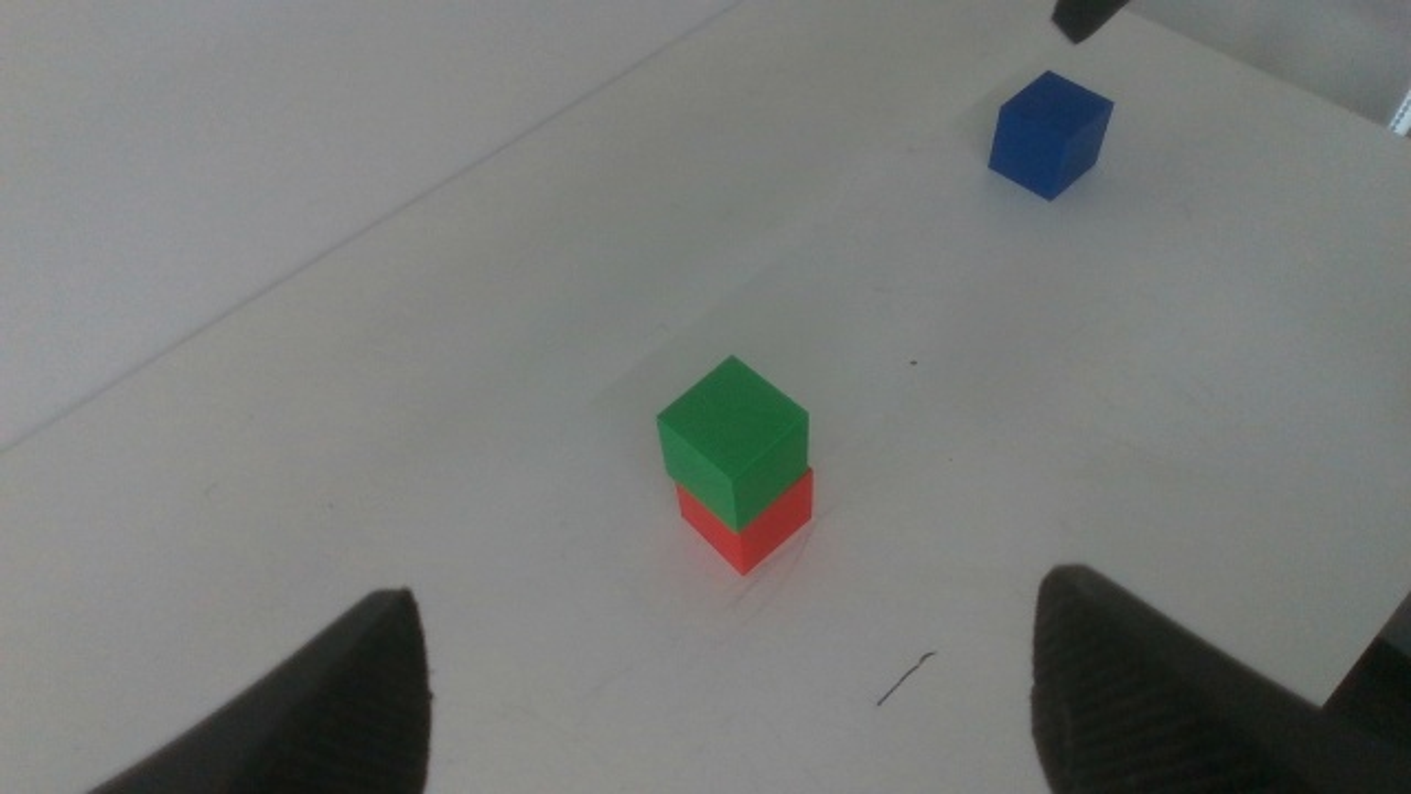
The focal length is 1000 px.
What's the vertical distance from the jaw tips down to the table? 35.3 cm.
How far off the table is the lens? 46.6 cm.
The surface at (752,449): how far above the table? 10.1 cm.
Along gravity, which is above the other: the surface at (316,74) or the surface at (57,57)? The surface at (57,57).
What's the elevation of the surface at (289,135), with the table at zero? 11.0 cm.
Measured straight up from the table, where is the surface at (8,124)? 19.2 cm.
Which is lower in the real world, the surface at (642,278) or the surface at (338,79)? The surface at (642,278).
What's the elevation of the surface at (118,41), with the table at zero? 20.5 cm.
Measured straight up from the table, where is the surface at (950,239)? 0.0 cm.
